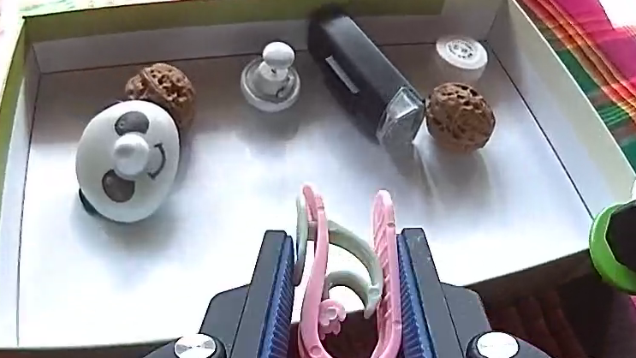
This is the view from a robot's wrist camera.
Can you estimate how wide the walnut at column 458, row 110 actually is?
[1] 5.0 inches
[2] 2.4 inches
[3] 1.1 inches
3
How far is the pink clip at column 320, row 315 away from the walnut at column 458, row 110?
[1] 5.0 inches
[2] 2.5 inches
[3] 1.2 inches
1
